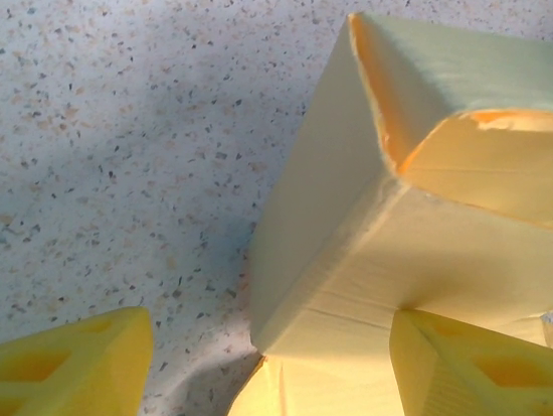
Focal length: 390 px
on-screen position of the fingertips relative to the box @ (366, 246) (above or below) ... below
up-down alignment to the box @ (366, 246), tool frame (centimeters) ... up: 2.9
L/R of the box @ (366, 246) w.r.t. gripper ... right
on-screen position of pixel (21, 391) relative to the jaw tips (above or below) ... below
